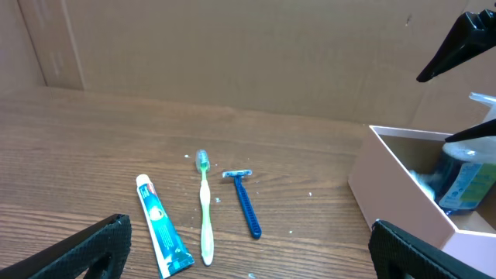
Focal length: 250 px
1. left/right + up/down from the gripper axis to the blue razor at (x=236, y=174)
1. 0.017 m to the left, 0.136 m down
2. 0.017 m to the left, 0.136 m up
1
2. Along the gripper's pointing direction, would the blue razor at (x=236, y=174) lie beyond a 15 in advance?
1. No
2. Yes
1
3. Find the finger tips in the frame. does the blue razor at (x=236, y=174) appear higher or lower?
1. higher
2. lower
1
